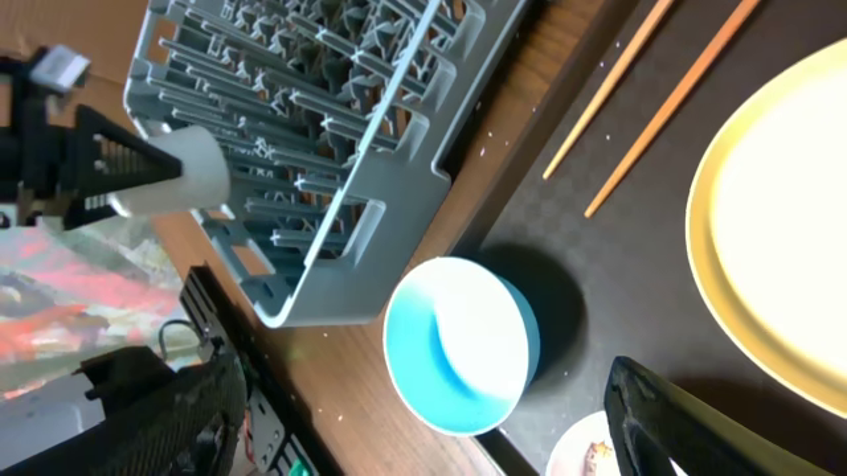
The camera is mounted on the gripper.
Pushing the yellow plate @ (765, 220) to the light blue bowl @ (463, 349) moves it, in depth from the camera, farther
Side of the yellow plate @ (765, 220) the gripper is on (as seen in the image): left
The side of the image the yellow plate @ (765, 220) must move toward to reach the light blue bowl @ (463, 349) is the left.
